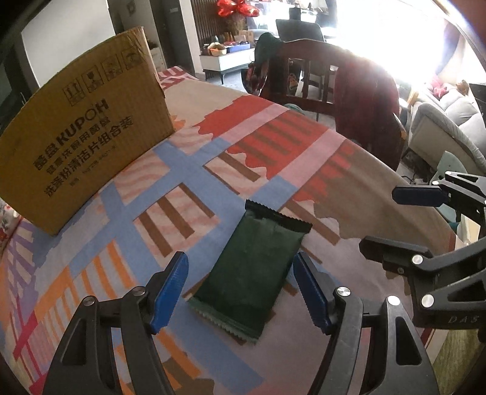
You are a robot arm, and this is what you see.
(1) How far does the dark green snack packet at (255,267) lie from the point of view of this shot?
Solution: Close to 119 mm.
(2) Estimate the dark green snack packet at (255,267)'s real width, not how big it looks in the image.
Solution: Looks like 48 mm.
